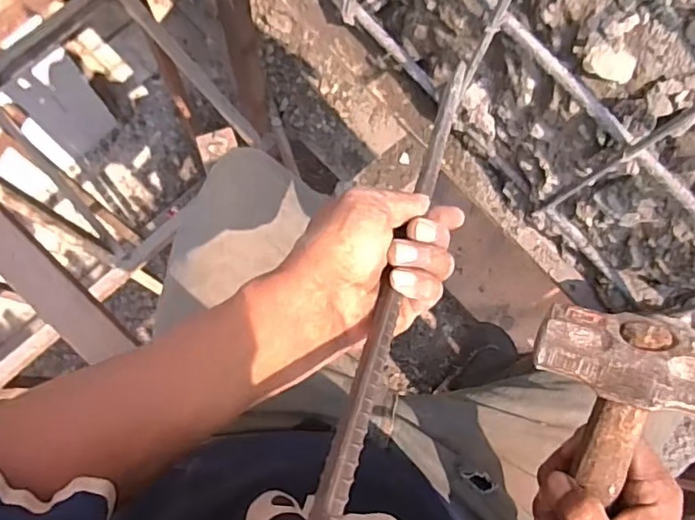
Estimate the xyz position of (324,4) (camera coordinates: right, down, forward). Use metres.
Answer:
(-0.023, -0.298, 0.749)

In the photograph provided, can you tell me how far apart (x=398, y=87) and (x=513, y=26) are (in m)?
0.220

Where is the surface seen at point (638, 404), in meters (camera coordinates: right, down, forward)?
(0.150, 0.075, 0.282)

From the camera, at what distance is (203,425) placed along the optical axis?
1.033 feet

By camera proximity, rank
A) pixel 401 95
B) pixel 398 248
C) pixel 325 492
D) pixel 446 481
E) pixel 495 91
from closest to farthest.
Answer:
pixel 325 492 < pixel 398 248 < pixel 446 481 < pixel 495 91 < pixel 401 95

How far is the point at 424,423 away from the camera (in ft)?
1.764

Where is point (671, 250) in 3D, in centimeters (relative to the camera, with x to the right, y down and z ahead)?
(31.6, -0.6, 55.2)

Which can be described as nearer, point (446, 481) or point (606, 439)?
point (606, 439)

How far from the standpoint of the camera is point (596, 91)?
52.8 cm

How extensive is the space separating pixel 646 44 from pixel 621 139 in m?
0.077

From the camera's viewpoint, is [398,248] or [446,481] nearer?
[398,248]

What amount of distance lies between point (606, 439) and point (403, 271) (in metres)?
0.148

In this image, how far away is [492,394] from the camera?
557mm

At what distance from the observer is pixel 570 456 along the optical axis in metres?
0.344

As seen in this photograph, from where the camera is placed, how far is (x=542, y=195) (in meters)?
0.620

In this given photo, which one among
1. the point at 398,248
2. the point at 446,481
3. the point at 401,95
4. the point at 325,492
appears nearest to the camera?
the point at 325,492

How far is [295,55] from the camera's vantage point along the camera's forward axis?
6.122 feet

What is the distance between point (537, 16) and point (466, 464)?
0.408 metres

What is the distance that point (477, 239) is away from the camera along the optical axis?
5.778 ft

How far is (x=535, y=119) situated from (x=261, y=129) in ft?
4.490

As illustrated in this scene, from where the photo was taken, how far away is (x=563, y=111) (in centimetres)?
55.5

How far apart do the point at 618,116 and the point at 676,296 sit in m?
0.225

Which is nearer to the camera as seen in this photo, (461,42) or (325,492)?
(325,492)
